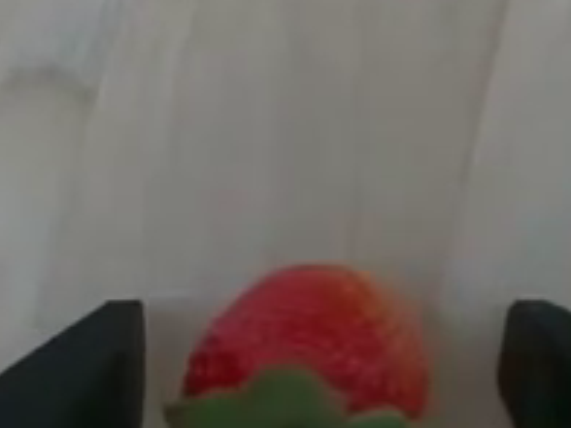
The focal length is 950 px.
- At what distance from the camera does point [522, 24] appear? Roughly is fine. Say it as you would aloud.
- Twelve centimetres
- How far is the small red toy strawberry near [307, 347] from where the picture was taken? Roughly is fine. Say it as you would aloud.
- Ten centimetres
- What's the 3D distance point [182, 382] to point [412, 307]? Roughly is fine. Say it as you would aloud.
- Three centimetres
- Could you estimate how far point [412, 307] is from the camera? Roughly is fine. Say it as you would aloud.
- Eleven centimetres
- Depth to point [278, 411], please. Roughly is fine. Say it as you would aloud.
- Ten centimetres
